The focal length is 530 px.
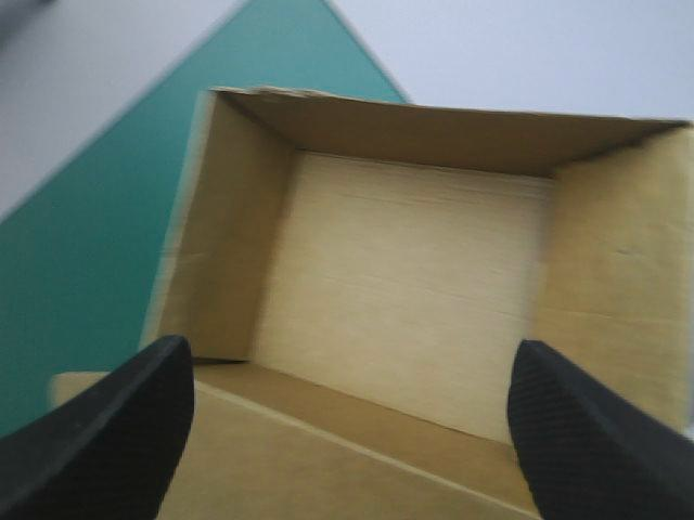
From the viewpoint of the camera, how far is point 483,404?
348 millimetres

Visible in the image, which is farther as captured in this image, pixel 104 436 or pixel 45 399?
pixel 45 399

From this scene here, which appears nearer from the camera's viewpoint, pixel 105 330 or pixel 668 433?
pixel 668 433

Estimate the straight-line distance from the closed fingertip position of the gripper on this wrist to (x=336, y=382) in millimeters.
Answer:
277

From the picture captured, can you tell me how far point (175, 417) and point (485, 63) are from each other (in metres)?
0.372

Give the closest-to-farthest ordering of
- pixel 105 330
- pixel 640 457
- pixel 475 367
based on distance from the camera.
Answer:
pixel 640 457 < pixel 475 367 < pixel 105 330

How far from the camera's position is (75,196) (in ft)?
1.744

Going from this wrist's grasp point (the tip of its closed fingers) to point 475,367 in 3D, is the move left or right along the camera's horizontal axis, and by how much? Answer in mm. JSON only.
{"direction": "right", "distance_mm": 84}

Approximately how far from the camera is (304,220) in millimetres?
430

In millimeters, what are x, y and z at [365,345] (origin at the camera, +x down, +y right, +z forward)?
(80, 15, 387)

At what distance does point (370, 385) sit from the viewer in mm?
379

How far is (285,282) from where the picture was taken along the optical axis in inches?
16.69

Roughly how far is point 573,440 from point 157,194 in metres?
0.462

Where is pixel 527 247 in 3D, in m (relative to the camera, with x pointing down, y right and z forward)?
(0.009, 0.122, 0.360)

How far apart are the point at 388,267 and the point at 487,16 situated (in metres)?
0.210

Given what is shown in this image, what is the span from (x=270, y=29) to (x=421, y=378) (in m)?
0.337

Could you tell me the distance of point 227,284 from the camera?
37.8 cm

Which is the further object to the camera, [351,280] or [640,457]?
[351,280]

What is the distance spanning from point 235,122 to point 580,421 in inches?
12.12

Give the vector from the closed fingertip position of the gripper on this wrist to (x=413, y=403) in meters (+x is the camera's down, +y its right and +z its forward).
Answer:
(0.083, 0.045, 0.243)

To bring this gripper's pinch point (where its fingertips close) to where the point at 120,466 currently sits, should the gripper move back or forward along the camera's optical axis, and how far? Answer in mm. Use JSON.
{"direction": "back", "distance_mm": 35}

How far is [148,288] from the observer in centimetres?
47.7

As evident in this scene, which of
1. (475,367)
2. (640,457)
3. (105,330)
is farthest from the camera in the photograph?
(105,330)

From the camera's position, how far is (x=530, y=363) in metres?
0.110

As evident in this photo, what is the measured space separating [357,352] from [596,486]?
0.309m

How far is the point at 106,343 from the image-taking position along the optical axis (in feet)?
1.576

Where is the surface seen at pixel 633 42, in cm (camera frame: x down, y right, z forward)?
(-13.3, 19.9, 37.4)
